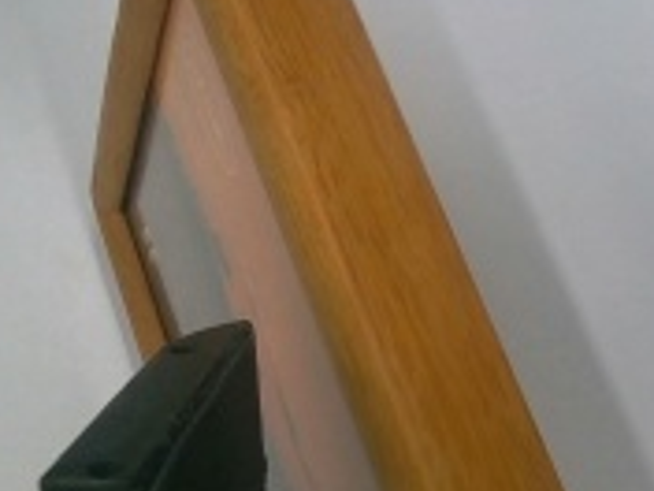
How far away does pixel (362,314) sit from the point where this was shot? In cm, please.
10.1 cm
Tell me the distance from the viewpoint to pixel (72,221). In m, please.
0.239 m
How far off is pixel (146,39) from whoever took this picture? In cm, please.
15.9 cm
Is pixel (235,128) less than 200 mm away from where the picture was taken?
Yes
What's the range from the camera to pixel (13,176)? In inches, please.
9.6 in
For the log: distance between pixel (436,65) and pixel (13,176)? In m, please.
0.125 m
